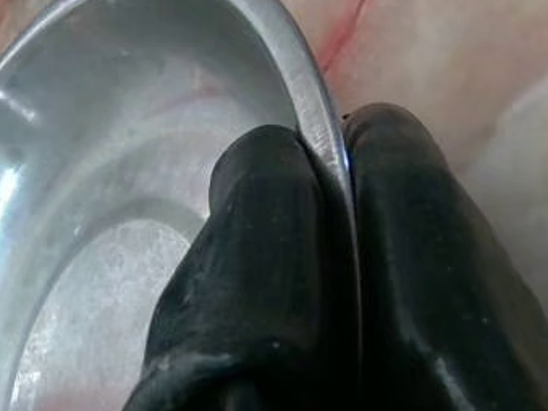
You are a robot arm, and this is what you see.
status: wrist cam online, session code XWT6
**Question:** Compute the depth of the spot at pixel [151, 135] in camera coordinates. Report lengths in centimeters.
**Answer:** 17.0

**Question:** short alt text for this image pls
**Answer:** Black gripper fingers on either side of a shiny metal dish's rim, against a pale pinkish background.

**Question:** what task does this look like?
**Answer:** gripping a metal dish by its rim

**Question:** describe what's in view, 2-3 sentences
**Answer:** Two black gripper fingers are on either side of the rim of a shiny silver metal dish, which fills the left of the view. Behind it is a pale pinkish surface with a thin red line near the top and a whiter patch at the right.

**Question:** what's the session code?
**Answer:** The session code is XWT6.

**Question:** Work out how far the spot at pixel [535, 220] is from the camera's viewpoint. Report lengths in centimeters.
**Answer:** 12.3

**Question:** the depth at the point near [110, 232]? Report lengths in centimeters.
**Answer:** 17.7

**Question:** Where along the depth axis is the spot at pixel [20, 372], counting from the camera? Report lengths in centimeters.
**Answer:** 18.9

